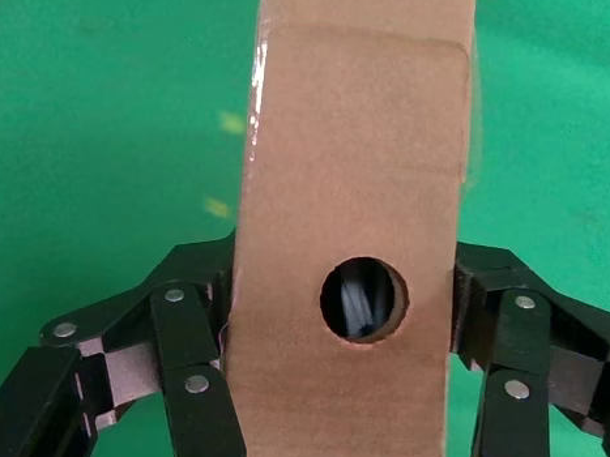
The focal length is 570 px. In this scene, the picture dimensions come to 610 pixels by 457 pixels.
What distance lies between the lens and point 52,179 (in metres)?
0.384

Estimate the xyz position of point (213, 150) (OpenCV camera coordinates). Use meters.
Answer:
(-0.063, -0.054, 0.391)

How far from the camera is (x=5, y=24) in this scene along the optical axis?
0.386m

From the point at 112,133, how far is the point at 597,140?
34.8 cm

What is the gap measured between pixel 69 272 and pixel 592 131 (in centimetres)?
38.4

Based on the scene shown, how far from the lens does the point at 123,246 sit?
0.385 metres

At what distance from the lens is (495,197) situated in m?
0.408

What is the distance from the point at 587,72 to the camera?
1.368 feet

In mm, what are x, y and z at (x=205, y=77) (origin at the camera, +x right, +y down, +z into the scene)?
(-69, -105, 392)

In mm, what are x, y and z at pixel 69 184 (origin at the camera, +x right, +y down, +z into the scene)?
(-160, -30, 385)

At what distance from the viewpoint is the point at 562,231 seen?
1.349ft

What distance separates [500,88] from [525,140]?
0.138 ft

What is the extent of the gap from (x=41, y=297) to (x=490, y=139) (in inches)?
13.02

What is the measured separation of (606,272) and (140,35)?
373 mm

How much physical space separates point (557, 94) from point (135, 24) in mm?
308

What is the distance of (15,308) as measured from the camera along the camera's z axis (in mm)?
380

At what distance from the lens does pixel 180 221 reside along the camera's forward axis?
0.389m

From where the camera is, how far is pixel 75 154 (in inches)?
15.19
